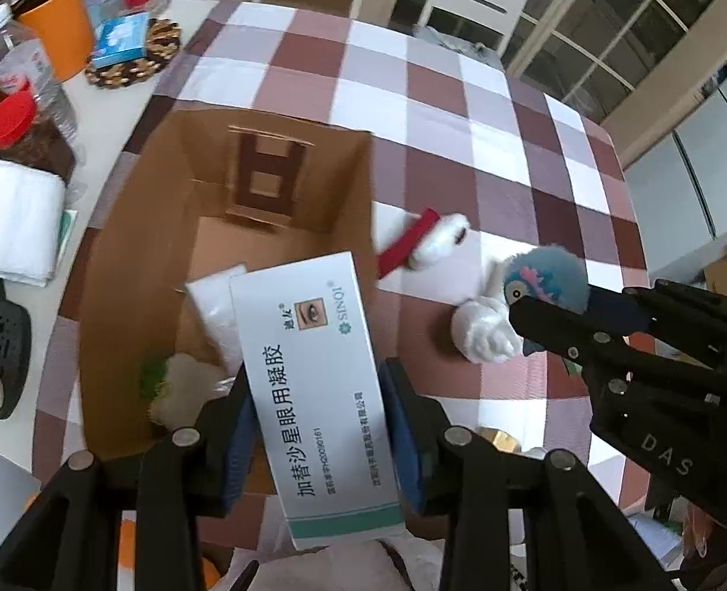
Is pixel (539, 258) further away from the camera than pixel (47, 127)? (yes/no)
Answer:
no
Tell me the distance between pixel (511, 14) and pixel (606, 157). Reply in plain English.
Answer:
The straight-line distance between pixel (511, 14) and pixel (606, 157) is 0.742 meters.
Please identify which of pixel (80, 69) and pixel (44, 136) is nearest the camera. Reply in plain English.
Answer:
Between pixel (44, 136) and pixel (80, 69), the nearer to the camera turns out to be pixel (44, 136).
Between pixel (606, 157) and pixel (122, 379), what's closest to the camera? Reply in plain English.
Answer:
Depth-wise, of pixel (606, 157) and pixel (122, 379), the nearer is pixel (122, 379).
How far from the camera would you say pixel (511, 14) is? Reply in plain English.
Answer:
Pixel (511, 14) sits 0.871 meters from the camera.
